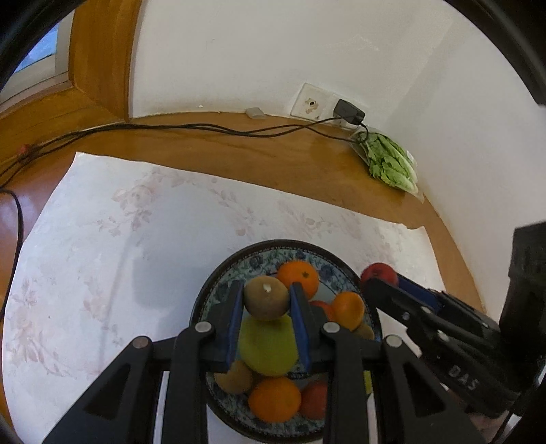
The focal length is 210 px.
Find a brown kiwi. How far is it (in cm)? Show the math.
Pixel: (266, 302)
Opposite edges: (266, 275), (266, 320)
Span in the image = 320 - 275 = 45 px
Physical span ≈ 2.5 cm
Depth = focal length · physical span / span in the image = 210 · 2.5 / 45 = 11.7 cm
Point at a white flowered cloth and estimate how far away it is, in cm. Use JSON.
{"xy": [102, 239], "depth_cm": 14.2}
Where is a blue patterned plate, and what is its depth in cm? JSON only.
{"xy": [218, 277], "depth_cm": 14.8}
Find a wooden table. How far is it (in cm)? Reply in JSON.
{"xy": [273, 161], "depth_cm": 30.0}
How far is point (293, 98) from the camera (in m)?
0.380
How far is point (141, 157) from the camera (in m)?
0.219
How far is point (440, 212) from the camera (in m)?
0.494
